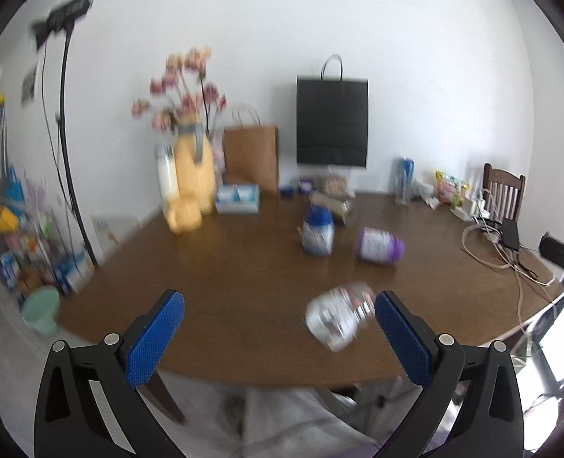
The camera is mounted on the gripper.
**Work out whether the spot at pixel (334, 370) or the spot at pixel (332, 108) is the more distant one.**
spot at pixel (332, 108)

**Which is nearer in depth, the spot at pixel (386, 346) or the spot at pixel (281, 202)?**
spot at pixel (386, 346)

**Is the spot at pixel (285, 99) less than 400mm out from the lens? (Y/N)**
N.

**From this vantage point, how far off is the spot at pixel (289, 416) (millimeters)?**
290

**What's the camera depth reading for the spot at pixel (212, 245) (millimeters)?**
516

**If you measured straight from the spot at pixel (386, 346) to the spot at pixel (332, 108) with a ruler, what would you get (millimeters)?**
704

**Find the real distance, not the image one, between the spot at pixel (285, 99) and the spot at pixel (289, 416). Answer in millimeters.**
952

